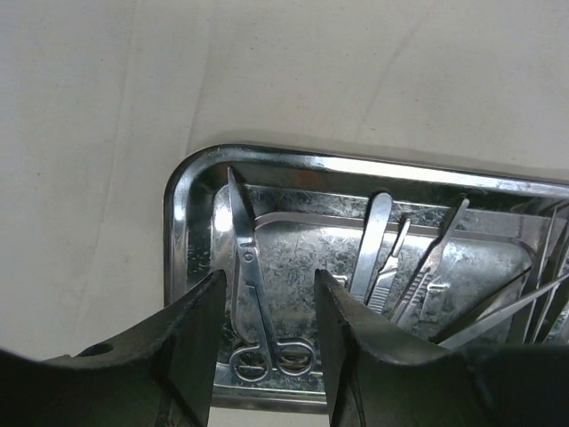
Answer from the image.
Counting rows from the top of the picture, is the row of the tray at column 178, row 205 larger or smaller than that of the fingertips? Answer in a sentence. The row number is smaller for the tray at column 178, row 205.
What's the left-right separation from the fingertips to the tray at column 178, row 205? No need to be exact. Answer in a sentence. With respect to the gripper tips, the lateral displacement of the tray at column 178, row 205 is 5 cm to the left.
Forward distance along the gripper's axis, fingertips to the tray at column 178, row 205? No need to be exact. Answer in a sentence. Along the gripper's pointing direction, the tray at column 178, row 205 lies ahead of the fingertips by 4 cm.
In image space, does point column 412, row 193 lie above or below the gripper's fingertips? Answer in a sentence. In the photo, point column 412, row 193 is above the gripper's fingertips.
